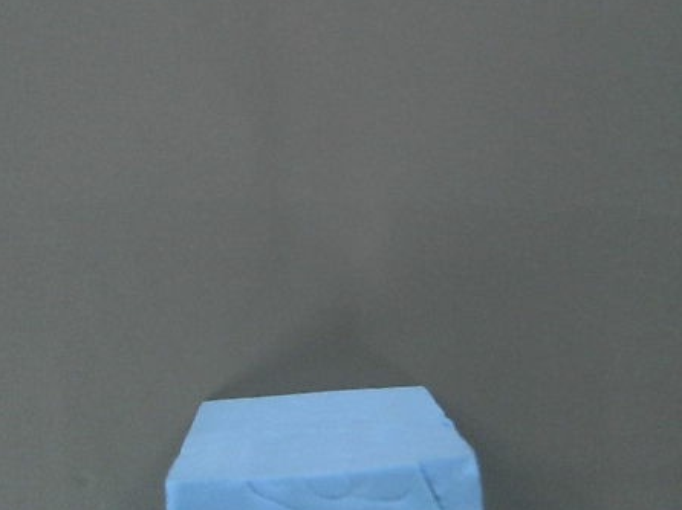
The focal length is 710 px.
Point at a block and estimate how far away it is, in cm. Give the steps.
Position in the image: (326, 484)
Edges: (167, 481), (479, 481)
Apparent size = 479 − 167 = 312 px
Real size ≈ 6.2 cm
Depth = focal length × real size ÷ apparent size = 710 × 6.2 ÷ 312 = 14.1 cm
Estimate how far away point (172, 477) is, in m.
0.144
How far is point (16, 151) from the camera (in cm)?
20.1
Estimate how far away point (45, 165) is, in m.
0.201
